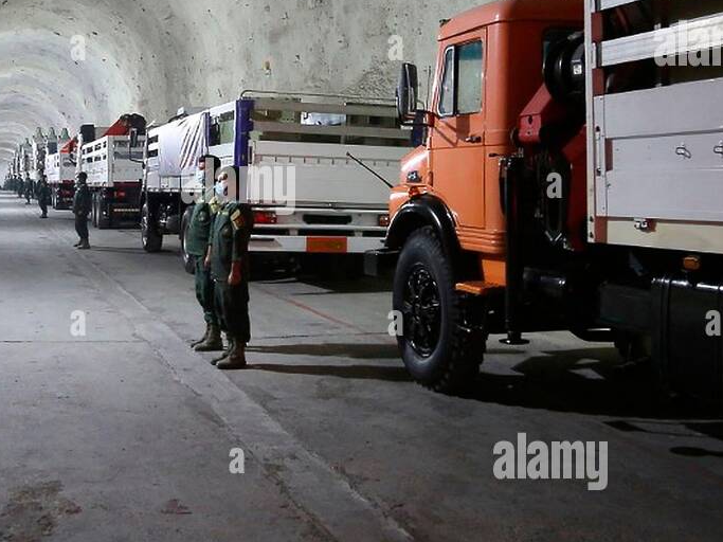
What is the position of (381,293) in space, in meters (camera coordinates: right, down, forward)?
(0.26, 0.31, 12.96)

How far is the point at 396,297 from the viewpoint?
7164 millimetres

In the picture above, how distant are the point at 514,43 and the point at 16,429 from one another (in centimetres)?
405

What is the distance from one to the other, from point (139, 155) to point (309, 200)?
12.0 m

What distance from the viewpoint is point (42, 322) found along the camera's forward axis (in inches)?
360

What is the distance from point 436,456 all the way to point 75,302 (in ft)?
22.7

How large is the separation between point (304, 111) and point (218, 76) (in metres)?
9.94

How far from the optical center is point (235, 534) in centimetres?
374

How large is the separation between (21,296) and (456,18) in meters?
6.88

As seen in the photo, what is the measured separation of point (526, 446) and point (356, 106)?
26.7 ft

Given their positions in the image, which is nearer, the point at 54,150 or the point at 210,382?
the point at 210,382

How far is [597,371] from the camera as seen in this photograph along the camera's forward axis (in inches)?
301

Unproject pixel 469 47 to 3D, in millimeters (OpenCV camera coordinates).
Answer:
(761, -1607, 6654)

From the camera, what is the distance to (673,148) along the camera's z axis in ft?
15.6

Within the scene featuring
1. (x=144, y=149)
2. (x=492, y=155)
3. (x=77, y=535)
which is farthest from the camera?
(x=144, y=149)

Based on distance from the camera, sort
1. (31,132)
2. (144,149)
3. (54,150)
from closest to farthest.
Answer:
(144,149) → (54,150) → (31,132)

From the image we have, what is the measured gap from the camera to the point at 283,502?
13.7 ft

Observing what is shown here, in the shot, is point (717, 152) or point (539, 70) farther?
point (539, 70)

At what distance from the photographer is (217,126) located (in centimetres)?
1407

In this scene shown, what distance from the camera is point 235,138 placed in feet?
40.4

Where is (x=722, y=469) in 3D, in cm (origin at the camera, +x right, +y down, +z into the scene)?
(185, 102, 509)

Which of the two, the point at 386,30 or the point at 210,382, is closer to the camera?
the point at 210,382

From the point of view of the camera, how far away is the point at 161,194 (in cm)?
1827
